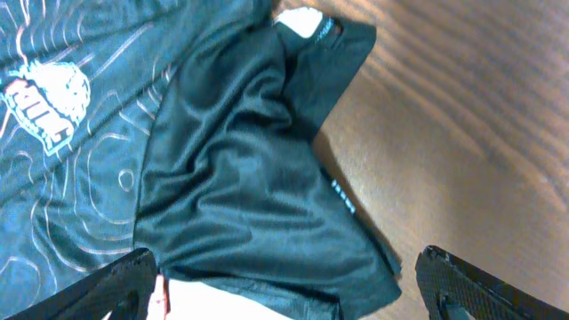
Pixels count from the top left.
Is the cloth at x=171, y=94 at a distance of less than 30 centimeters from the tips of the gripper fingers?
yes
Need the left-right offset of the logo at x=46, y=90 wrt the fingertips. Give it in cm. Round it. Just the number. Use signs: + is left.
17
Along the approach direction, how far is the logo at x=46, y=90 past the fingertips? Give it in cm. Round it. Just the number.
13
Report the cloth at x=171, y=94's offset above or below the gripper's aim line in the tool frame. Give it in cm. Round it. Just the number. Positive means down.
-3
